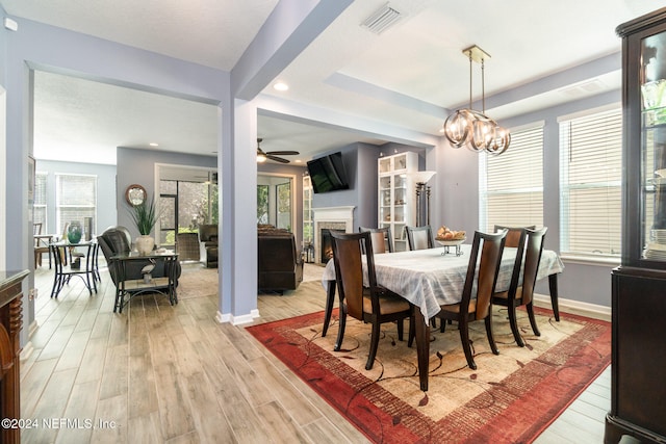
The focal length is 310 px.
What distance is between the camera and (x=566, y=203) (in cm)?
388

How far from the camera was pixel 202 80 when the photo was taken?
3217mm

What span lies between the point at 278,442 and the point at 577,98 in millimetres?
4677

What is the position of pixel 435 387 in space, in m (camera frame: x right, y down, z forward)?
(0.67, 1.08, 2.00)

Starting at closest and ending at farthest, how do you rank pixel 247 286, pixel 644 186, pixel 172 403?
pixel 644 186 → pixel 172 403 → pixel 247 286

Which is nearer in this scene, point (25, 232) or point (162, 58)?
point (25, 232)

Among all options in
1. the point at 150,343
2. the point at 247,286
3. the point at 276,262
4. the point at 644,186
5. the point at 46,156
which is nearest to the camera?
the point at 644,186

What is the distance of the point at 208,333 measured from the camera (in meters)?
2.97

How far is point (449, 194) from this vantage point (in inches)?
202

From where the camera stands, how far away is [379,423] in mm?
1642

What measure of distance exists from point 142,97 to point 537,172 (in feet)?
17.8

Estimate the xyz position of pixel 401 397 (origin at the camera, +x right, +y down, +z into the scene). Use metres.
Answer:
(0.42, 1.08, 1.88)

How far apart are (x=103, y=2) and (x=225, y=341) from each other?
2.85m

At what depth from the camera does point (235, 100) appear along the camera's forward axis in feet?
10.7

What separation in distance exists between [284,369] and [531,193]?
12.9 ft

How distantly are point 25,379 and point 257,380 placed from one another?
62.6 inches

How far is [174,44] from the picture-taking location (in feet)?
9.16

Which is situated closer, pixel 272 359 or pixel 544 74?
pixel 272 359

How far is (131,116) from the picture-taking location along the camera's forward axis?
4844 millimetres

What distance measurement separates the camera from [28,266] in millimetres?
2576

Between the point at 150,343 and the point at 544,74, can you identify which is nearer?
the point at 150,343

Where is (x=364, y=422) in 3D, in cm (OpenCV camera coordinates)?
(17, 109, 165)

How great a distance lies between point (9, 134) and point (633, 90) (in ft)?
13.5
